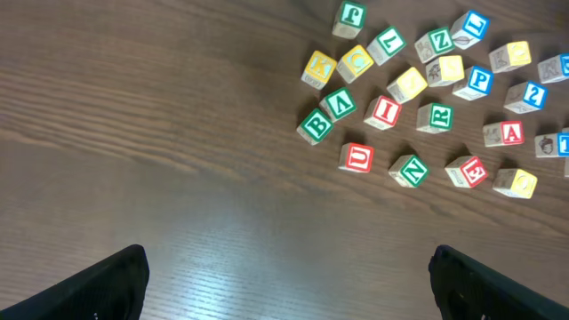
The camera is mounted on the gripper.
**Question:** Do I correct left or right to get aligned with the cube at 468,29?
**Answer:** right

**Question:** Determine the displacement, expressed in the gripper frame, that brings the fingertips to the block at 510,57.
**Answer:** right 28.9 cm; up 3.0 cm; forward 31.9 cm

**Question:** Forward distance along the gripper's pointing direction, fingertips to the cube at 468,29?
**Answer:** 32.9 cm

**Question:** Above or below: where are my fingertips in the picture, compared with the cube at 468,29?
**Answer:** below

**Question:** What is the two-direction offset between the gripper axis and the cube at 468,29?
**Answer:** right 23.2 cm; up 6.2 cm

